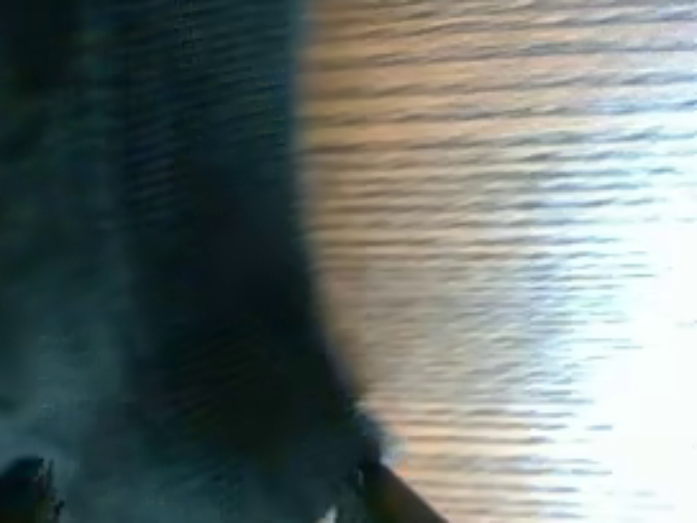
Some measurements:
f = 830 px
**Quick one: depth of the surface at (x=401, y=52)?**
Close to 8.7 cm.

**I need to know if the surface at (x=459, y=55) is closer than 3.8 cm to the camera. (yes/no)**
No

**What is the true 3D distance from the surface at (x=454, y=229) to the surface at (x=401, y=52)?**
Straight line: 2.1 cm.

